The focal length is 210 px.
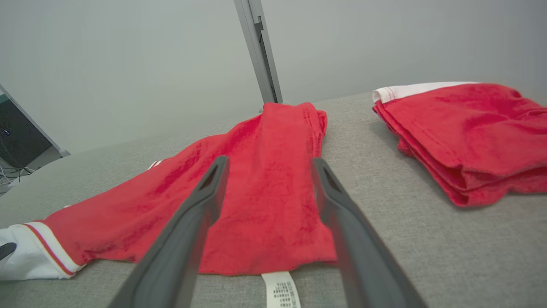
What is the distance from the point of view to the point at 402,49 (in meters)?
0.566

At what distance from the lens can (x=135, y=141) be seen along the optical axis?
46.6cm

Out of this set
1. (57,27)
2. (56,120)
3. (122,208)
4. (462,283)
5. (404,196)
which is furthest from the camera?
(56,120)

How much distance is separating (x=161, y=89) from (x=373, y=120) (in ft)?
2.223

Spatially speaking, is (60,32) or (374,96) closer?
(374,96)

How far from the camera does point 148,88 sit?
2.293 feet

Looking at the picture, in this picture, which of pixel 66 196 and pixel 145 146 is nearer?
pixel 66 196

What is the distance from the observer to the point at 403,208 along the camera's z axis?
17.7 cm

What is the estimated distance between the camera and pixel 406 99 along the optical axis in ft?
0.792

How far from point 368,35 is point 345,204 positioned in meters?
0.625

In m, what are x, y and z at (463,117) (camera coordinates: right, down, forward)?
(0.187, -0.034, 0.200)

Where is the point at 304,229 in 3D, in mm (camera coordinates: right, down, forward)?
(25, 60, 163)

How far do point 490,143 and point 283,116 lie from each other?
0.204 meters

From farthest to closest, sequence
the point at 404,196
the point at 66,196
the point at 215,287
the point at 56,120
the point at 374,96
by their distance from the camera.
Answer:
the point at 56,120 > the point at 66,196 > the point at 374,96 > the point at 404,196 > the point at 215,287

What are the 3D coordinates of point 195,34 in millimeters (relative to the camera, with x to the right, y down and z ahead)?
(-221, -337, 593)

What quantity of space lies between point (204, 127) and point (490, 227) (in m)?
0.426

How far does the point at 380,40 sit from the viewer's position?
0.561 metres

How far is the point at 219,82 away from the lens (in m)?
0.672

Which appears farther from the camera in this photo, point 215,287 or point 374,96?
point 374,96

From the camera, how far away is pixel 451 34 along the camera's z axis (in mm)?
530

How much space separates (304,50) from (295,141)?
0.463 metres

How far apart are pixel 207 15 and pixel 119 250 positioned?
594 millimetres

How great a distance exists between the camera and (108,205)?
0.231m
